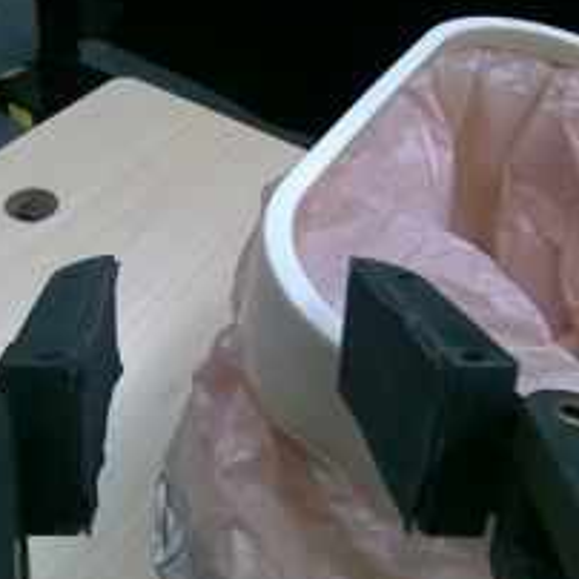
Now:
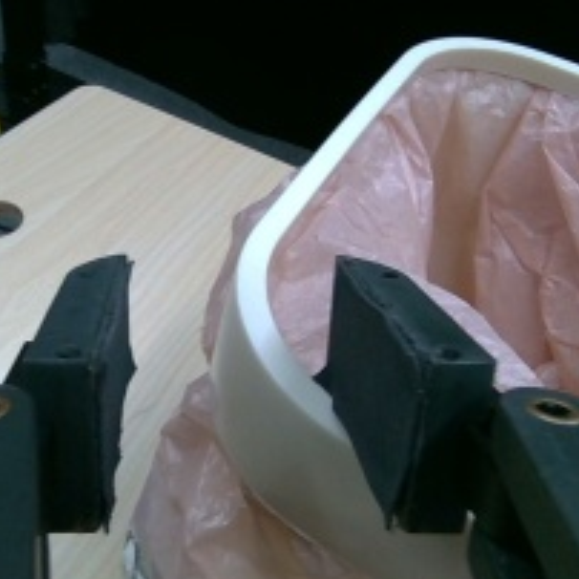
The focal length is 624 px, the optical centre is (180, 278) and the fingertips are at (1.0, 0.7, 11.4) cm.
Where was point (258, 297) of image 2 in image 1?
[284, 244]
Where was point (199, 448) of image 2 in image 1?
[227, 391]
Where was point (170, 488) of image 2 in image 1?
[200, 428]
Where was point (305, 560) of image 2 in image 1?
[324, 483]
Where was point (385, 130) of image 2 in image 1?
[408, 102]
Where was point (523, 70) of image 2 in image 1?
[542, 47]
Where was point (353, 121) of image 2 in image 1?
[376, 93]
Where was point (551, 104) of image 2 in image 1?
[572, 81]
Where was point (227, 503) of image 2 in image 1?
[253, 438]
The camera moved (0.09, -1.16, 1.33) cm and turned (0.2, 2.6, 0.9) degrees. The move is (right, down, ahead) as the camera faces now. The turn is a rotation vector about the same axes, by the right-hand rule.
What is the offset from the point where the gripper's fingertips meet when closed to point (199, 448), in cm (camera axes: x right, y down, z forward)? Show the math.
Same point in image 1: (227, 391)
Lens distortion: small
With the camera's turn undone = (227, 391) rotated by (-0.2, -2.6, -0.9) degrees = (200, 392)
Shift in y = 392 − 448 = -56 px
Pixels from centre = 392 − 278 = 114 px
Depth = (focal length × move down − pixels from centre × move ahead) ÷ shift = (624 × (-1.16) − 114 × 1.33) ÷ (-56) = (-723.84 − 151.62) ÷ (-56) = -875.46 ÷ (-56) = 15.6 cm
Right of the camera = (x − centre x) × depth ÷ focal length = (199 − 180) × 15.6 ÷ 624 = 0.5 cm
Down from the camera = (y − centre y) × depth ÷ focal length = (448 − 278) × 15.6 ÷ 624 = 4.2 cm
From the fingertips = (right, down, depth) − fingertips = (0.5, 4.2, 15.6) − (1.0, 0.7, 11.4) = (-0.5, 3.5, 4.2) cm
Would the fingertips close on that exact spot? no
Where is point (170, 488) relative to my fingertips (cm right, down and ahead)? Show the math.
Same point in image 1: (200, 428)
Lens distortion: small
With the camera's turn undone = (200, 428) rotated by (-0.2, -2.6, -0.9) degrees = (174, 430)
Shift in y = 430 − 488 = -58 px
Pixels from centre = 430 − 278 = 152 px
Depth = (focal length × move down − pixels from centre × move ahead) ÷ shift = (624 × (-1.16) − 152 × 1.33) ÷ (-58) = (-723.84 − 202.16) ÷ (-58) = -926 ÷ (-58) = 16.0 cm
Right of the camera = (x − centre x) × depth ÷ focal length = (170 − 180) × 16.0 ÷ 624 = -0.3 cm
Down from the camera = (y − centre y) × depth ÷ focal length = (488 − 278) × 16.0 ÷ 624 = 5.4 cm
From the fingertips = (right, down, depth) − fingertips = (-0.3, 5.4, 16.0) − (1.0, 0.7, 11.4) = (-1.3, 4.7, 4.6) cm
Would the fingertips close on that exact spot? no
